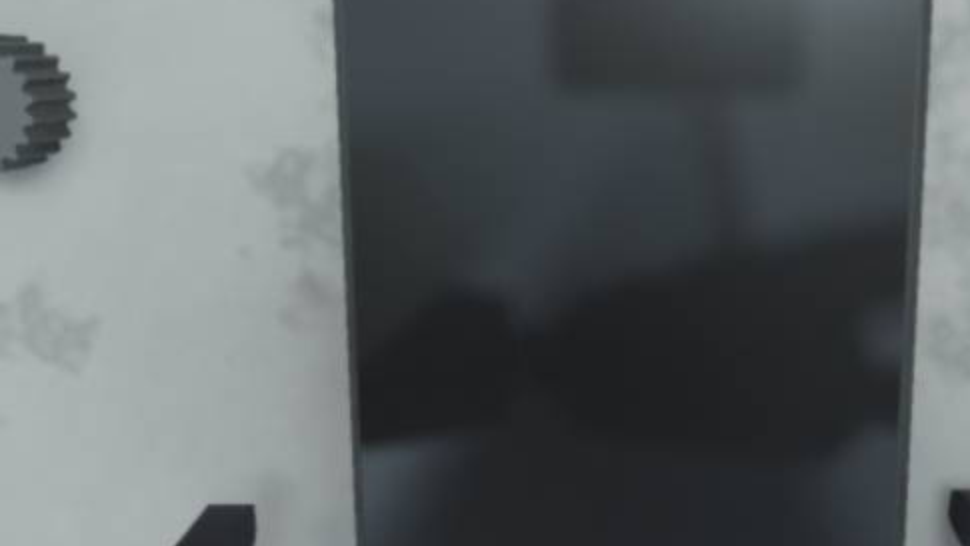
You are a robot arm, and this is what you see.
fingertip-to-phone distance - 4.4 centimetres
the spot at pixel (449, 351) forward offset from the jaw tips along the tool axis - 1.1 centimetres
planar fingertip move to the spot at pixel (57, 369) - left by 8.6 centimetres; up by 0.5 centimetres
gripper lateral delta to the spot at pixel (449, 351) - left by 2.1 centimetres
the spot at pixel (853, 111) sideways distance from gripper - right by 3.0 centimetres
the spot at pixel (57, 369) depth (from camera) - 14.9 centimetres
